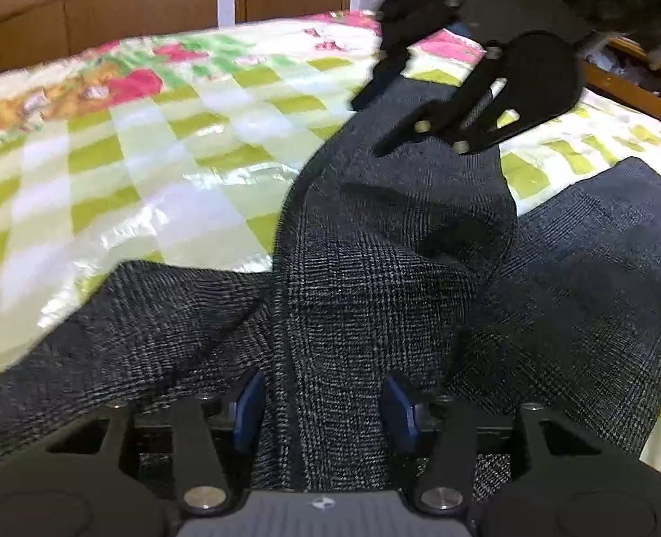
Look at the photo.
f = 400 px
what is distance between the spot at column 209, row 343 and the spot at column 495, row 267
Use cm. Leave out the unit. 17.1
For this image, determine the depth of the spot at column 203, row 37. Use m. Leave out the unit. 0.786
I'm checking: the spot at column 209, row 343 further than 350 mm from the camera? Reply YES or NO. NO.
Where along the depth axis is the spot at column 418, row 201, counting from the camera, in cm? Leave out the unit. 25.9
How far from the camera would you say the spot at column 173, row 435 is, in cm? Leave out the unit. 7.8
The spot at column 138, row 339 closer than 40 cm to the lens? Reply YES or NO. YES.
